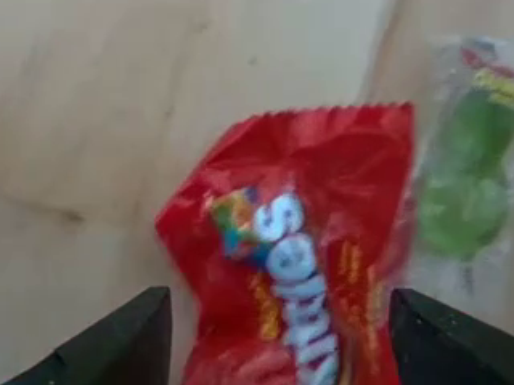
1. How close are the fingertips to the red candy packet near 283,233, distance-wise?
~16 millimetres
